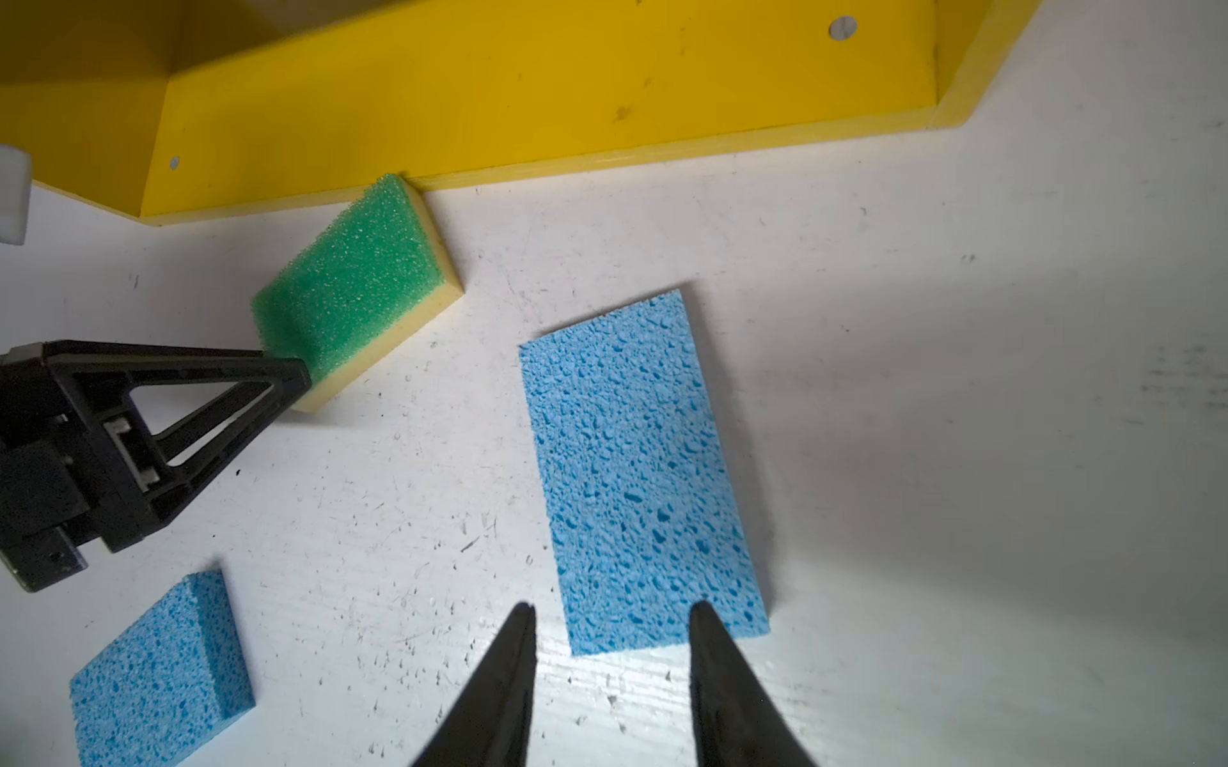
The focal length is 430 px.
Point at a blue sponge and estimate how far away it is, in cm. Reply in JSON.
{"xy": [645, 525], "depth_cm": 16.3}
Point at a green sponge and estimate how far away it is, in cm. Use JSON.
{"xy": [373, 280], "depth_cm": 21.9}
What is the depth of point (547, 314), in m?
0.204
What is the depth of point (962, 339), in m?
0.149
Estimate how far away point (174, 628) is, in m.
0.236
